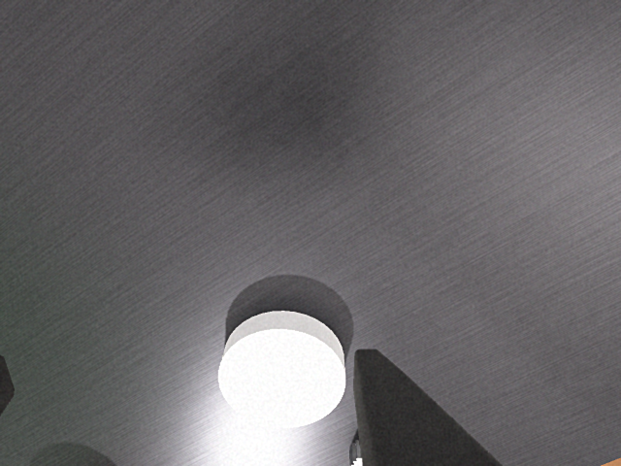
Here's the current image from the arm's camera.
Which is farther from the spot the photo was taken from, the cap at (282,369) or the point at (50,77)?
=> Looks like the cap at (282,369).
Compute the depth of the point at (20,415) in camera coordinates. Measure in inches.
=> Maybe 10.1 inches.
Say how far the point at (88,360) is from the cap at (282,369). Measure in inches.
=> Somewhere around 3.8 inches.
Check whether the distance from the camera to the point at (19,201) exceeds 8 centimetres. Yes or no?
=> Yes
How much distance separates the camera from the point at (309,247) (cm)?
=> Maybe 21.1 centimetres.
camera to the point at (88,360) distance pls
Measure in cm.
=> Roughly 24.0 centimetres.
